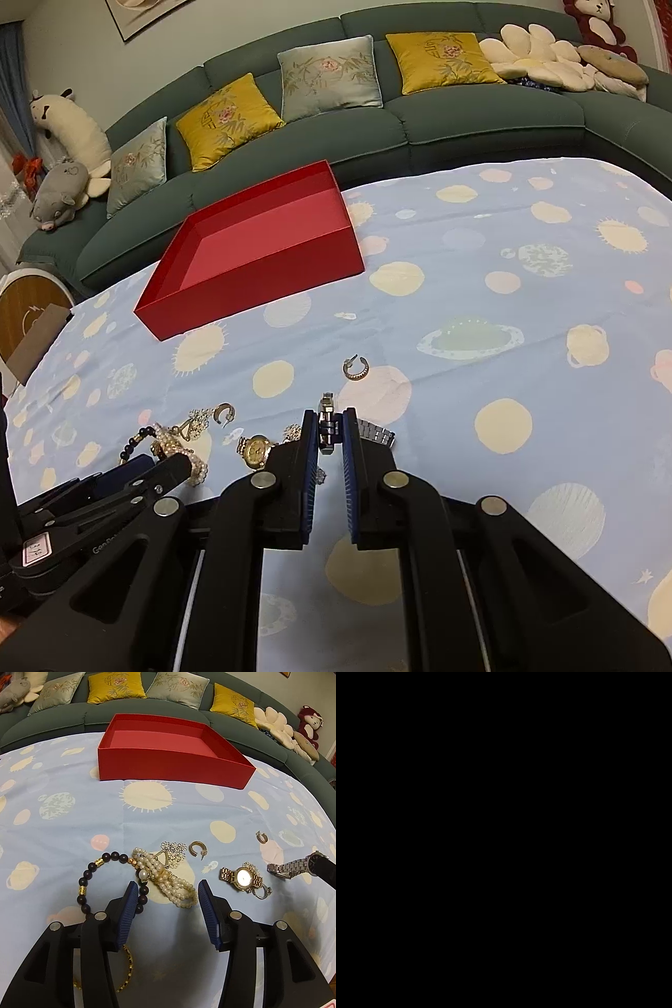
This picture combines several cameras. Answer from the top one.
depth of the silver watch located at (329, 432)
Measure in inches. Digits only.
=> 4.6
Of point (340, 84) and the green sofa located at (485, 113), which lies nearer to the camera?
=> green sofa located at (485, 113)
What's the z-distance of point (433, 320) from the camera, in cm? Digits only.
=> 22.6
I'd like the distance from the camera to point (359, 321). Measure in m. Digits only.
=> 0.248
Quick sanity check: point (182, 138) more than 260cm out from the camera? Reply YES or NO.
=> NO.
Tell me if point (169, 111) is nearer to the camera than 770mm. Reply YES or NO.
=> NO.
